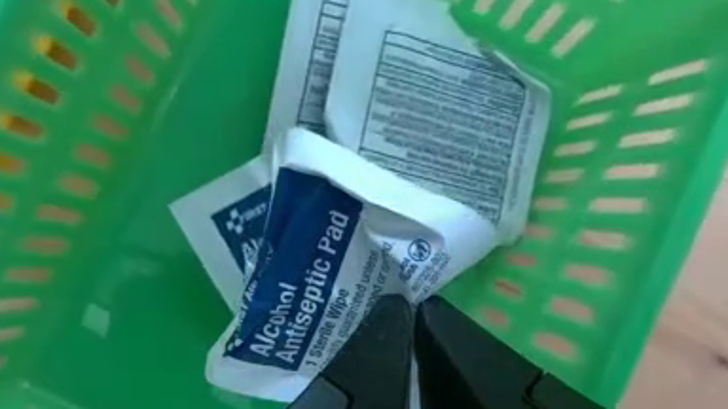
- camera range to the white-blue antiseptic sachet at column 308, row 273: 122 mm
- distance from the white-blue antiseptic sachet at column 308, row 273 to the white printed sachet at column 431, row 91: 49 mm
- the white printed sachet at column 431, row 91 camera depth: 137 mm
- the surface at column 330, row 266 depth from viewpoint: 122 mm
